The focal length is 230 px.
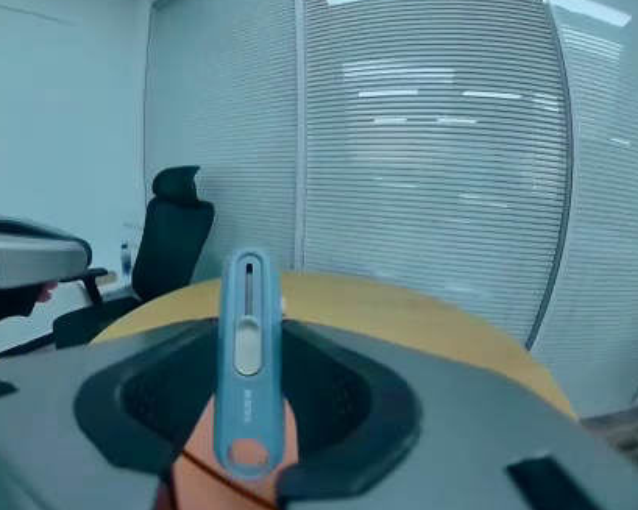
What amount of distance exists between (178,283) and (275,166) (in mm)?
678

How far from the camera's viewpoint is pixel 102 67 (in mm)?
805

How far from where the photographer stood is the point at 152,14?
812mm

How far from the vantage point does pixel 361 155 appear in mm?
886

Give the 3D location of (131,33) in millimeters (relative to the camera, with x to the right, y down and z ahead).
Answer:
(-1289, -1602, 878)

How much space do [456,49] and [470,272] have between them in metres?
0.850

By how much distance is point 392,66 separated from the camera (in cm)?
74.5

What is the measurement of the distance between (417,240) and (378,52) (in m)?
0.756

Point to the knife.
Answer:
[247,361]

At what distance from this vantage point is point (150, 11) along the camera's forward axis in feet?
2.606

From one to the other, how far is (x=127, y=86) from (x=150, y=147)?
1.915ft

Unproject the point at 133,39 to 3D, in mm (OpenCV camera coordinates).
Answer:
(-1255, -1524, 891)

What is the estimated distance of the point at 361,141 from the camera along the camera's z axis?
0.868 metres

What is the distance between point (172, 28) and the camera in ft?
2.758

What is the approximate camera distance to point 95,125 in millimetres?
925

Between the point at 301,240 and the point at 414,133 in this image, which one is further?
the point at 301,240

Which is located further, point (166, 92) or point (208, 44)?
point (166, 92)
